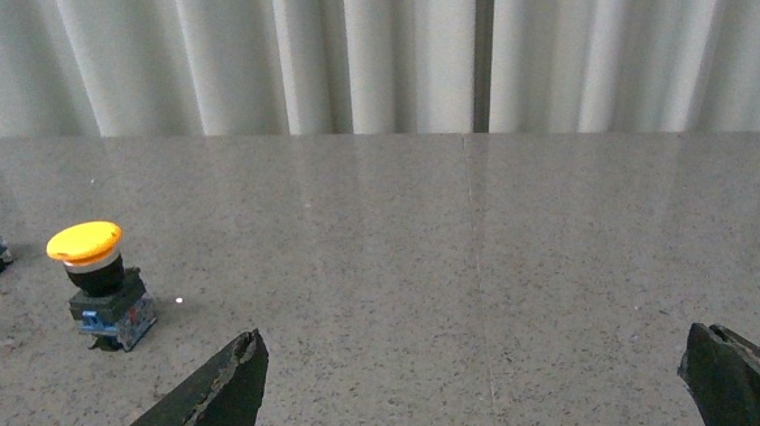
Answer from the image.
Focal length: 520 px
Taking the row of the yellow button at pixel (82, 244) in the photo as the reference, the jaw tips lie below it.
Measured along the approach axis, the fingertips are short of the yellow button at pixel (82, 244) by 178 mm.
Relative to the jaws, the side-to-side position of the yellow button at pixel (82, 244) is 203 mm left.
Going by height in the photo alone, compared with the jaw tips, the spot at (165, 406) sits lower.
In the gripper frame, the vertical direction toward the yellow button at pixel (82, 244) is down.
